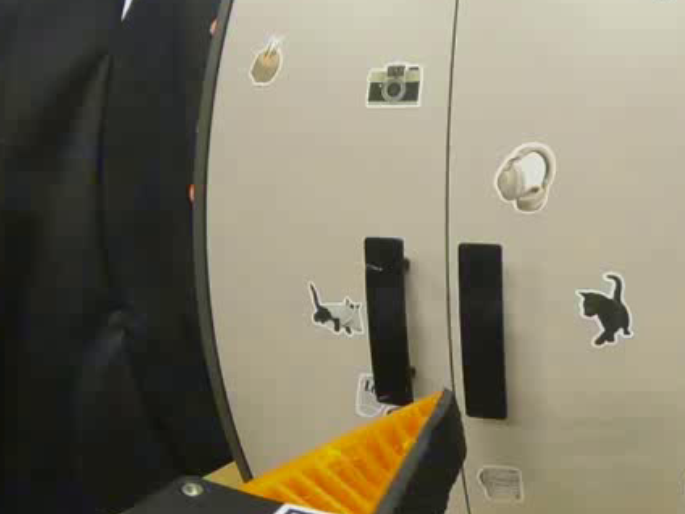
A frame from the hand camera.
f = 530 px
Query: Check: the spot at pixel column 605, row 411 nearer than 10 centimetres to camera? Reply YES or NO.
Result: NO
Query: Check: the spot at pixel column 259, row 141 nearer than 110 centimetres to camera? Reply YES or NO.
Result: YES
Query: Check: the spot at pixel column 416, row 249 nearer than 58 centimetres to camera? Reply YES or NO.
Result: YES
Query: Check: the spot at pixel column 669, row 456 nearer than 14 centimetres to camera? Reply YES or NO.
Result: NO
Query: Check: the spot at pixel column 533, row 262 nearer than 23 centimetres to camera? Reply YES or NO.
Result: NO
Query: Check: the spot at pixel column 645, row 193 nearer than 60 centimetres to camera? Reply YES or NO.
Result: YES
